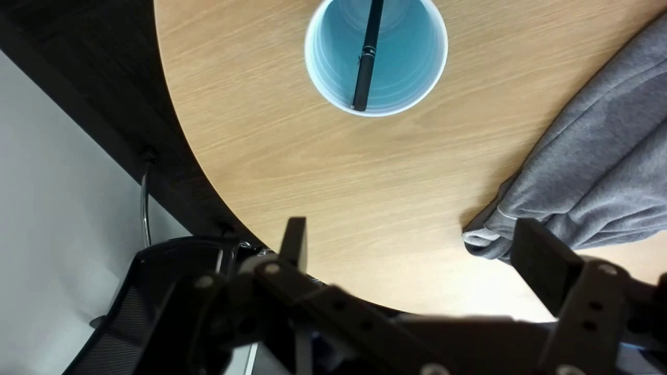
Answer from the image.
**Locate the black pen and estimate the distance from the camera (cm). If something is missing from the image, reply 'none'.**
(x=367, y=63), 28.9 cm

